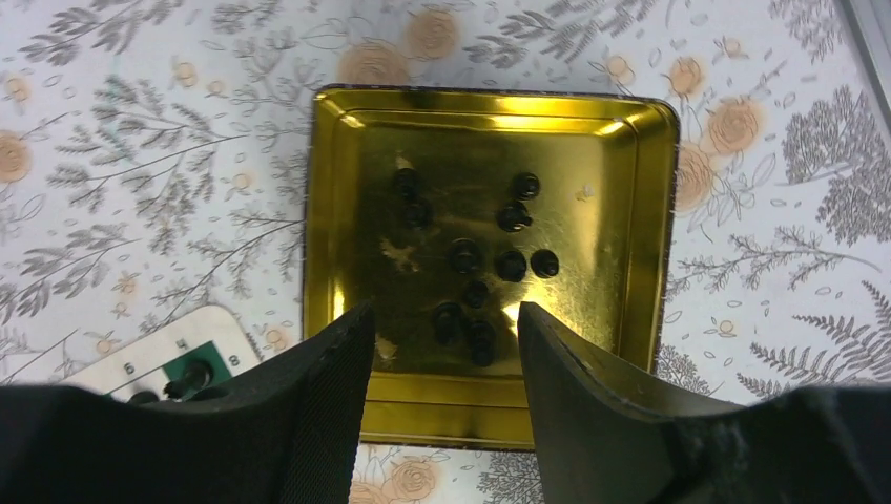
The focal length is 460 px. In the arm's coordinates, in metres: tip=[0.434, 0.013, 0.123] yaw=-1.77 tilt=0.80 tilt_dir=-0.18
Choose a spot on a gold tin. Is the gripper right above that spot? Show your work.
Gold tin: at (595, 142)
Where the gripper would land: (455, 273)
Error right in the image ≈ 0.078 m
Error up in the image ≈ 0.073 m
Image right, in the arm's axes = (cos(yaw), sin(yaw)) = (cos(-1.77), sin(-1.77)) = (-0.198, -0.980)
Image up, in the arm's axes = (-sin(yaw), cos(yaw)) = (0.980, -0.198)
Move = error right × image right + error up × image up = 0.078 × (-0.198, -0.980) + 0.073 × (0.980, -0.198) = (0.056, -0.091) m
New position = tip + move = (0.434, 0.013) + (0.056, -0.091) = (0.490, -0.078) m
Length of the move = √(0.056² + (-0.091)²) = 0.107 m
Lined up (within 0.02 m)? 0.107 ≥ 0.02, so no
